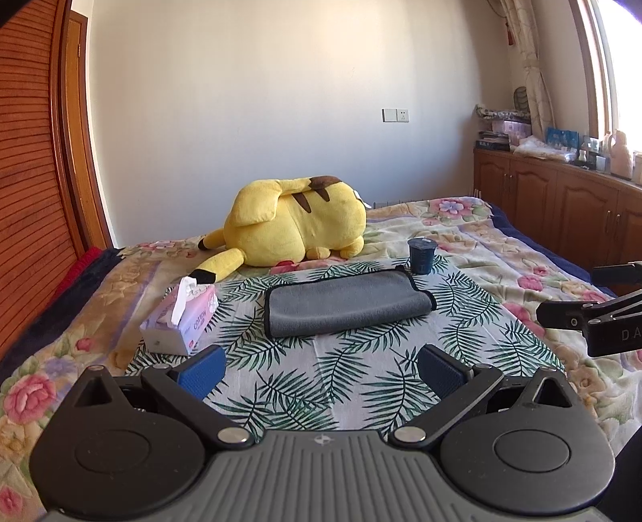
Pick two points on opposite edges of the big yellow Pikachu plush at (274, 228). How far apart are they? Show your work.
Real size ≈ 21.9 cm
Endpoints: (266, 180), (281, 261)
Size in pixels = √((281 - 266)² + (261 - 180)²) = 82 px
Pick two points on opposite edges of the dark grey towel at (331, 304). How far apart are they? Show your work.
Real size ≈ 29.1 cm
Endpoints: (265, 314), (426, 291)
Size in pixels = √((426 - 265)² + (314 - 291)²) = 163 px
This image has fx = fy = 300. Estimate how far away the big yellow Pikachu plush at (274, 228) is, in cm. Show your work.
Distance from the camera = focal length · real size / size in pixels = 300 · 21.9 / 82 = 80.1 cm
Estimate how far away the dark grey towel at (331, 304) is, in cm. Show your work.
Distance from the camera = focal length · real size / size in pixels = 300 · 29.1 / 163 = 53.6 cm
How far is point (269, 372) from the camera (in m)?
0.41
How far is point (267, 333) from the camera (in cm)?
47.4
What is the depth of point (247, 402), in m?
0.36
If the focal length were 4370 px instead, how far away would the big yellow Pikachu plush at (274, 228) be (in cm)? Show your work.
Distance from the camera = focal length · real size / size in pixels = 4370 · 21.9 / 82 = 1167.1 cm
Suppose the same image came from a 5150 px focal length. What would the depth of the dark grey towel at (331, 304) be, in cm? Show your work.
Distance from the camera = focal length · real size / size in pixels = 5150 · 29.1 / 163 = 919.4 cm
